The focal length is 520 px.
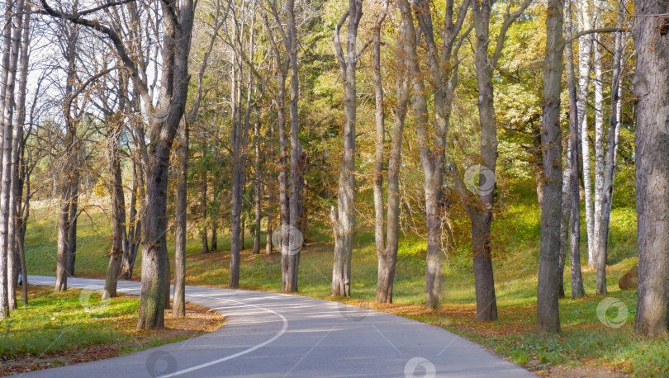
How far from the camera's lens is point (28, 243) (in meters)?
54.9

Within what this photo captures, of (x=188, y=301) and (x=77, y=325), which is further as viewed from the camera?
(x=188, y=301)

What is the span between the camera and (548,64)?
36.9ft

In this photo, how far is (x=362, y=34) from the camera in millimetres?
23281

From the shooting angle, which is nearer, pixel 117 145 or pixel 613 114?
pixel 117 145

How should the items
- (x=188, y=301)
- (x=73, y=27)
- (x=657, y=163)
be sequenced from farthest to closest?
(x=188, y=301) > (x=73, y=27) > (x=657, y=163)

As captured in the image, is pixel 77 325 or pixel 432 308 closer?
pixel 77 325

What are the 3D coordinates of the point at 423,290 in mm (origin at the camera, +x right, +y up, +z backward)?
(4514, -5186, -26500)

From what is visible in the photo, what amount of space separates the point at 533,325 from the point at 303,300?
9.58m

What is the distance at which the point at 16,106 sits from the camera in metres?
16.1

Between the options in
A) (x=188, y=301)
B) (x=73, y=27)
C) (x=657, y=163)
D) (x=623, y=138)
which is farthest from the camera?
(x=623, y=138)

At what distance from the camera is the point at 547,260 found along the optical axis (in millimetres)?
10914

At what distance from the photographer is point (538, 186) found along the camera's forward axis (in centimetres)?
3077

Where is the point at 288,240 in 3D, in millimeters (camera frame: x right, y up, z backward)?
(-2216, -2496, -25203)

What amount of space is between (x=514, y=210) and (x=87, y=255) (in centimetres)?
3803

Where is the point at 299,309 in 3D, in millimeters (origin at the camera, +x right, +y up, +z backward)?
(-1147, -3954, -17031)

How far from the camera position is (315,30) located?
3331 centimetres

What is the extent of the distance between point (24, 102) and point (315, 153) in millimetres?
20429

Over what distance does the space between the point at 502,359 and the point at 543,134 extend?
519 centimetres

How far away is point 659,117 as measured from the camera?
886cm

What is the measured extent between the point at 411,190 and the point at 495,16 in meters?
11.2

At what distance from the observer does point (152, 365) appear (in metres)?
7.54

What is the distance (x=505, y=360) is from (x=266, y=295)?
1604 cm
